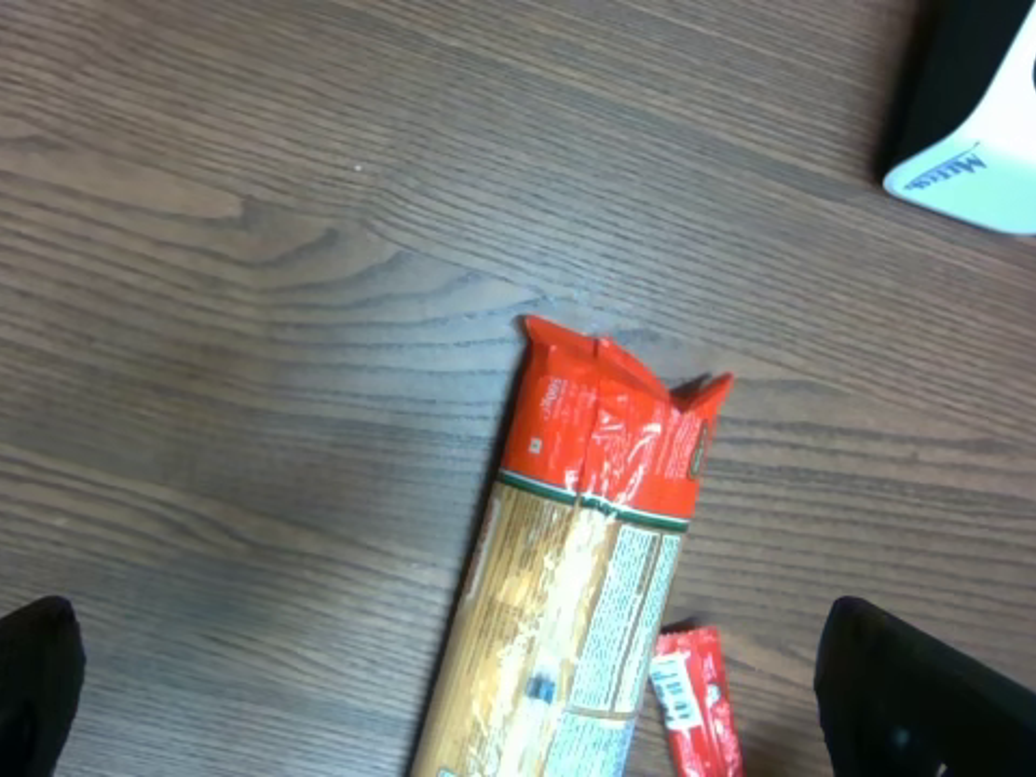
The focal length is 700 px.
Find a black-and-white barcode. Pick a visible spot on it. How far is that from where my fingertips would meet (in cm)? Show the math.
Where the fingertips would meet: pixel (431, 639), depth ≈ 9.5 cm
Black-and-white barcode: pixel (668, 672), depth ≈ 31.0 cm
Forward = object depth - fingertip depth = 31.0 - 9.5 = 21.5 cm
Right of the fingertips ≈ 10.3 cm
Down from the fingertips ≈ 9.1 cm
Straight-line distance = √(forward² + right² + down²) = √(21.5² + 10.3² + 9.1²) = 25.5 cm
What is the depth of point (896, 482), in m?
0.331
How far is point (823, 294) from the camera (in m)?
0.324
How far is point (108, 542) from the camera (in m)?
0.284
